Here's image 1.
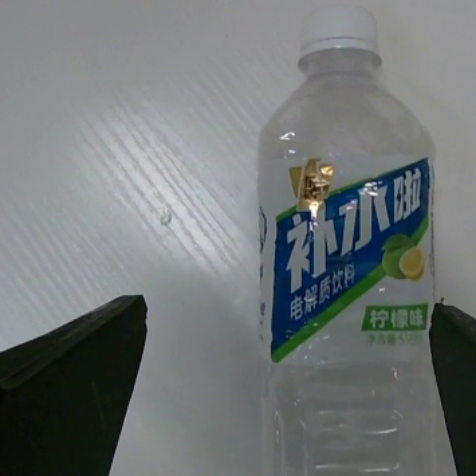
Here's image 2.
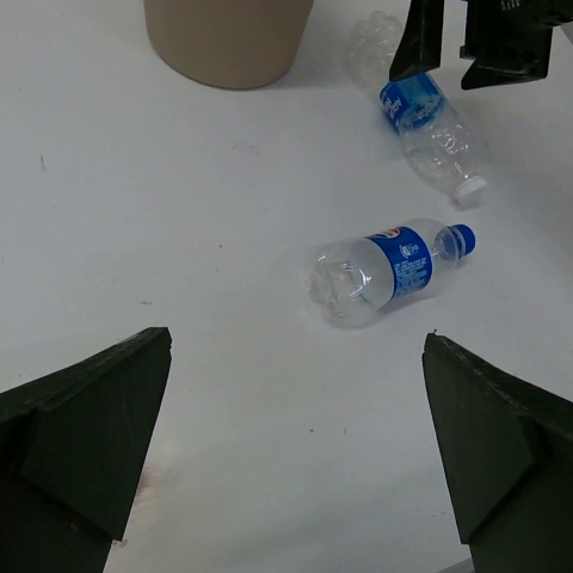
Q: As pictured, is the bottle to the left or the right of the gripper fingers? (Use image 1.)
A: Right
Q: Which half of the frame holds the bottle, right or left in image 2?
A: Right
